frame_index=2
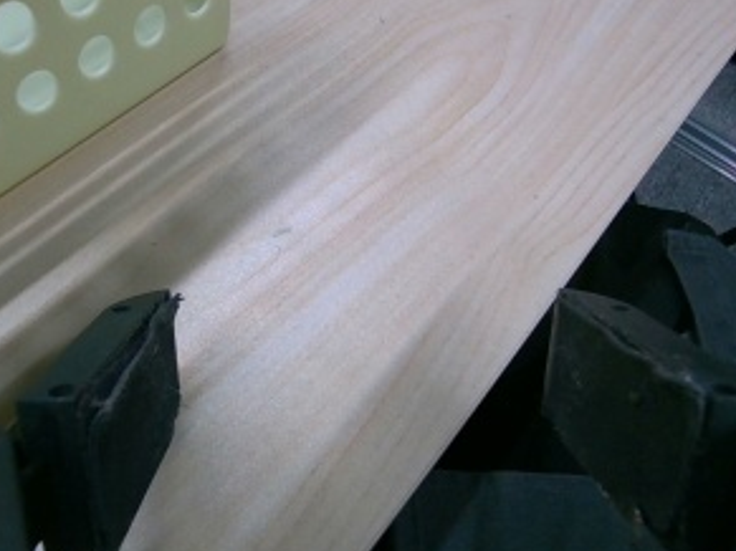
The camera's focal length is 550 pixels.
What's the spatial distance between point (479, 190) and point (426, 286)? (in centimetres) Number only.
3.4
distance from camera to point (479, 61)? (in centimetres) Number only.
17.1
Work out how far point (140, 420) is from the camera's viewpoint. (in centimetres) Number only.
7.3
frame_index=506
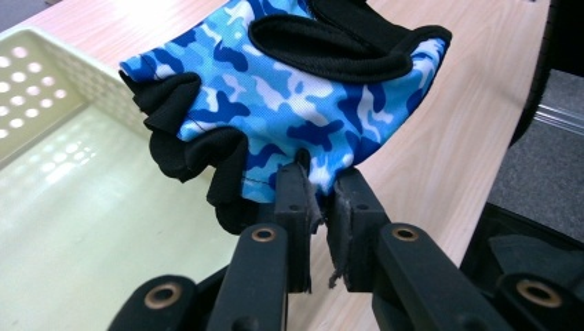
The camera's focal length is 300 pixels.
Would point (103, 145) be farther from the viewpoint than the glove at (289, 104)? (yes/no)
yes
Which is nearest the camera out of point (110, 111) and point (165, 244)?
point (165, 244)
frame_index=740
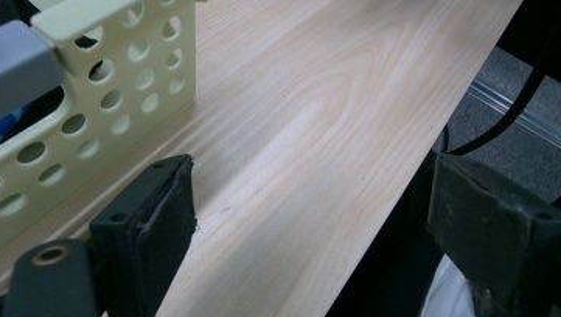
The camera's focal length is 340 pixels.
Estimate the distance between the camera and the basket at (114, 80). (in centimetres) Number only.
11.4
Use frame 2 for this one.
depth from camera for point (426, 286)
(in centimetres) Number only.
13.0
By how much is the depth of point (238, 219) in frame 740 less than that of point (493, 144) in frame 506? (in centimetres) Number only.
11.6
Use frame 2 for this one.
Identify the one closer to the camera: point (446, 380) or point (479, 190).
point (446, 380)
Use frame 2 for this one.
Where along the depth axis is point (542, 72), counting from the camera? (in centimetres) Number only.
17.5
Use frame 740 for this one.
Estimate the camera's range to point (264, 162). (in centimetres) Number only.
16.2
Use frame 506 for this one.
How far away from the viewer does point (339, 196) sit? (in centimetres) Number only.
8.2
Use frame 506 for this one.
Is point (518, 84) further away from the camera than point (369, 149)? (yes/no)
yes
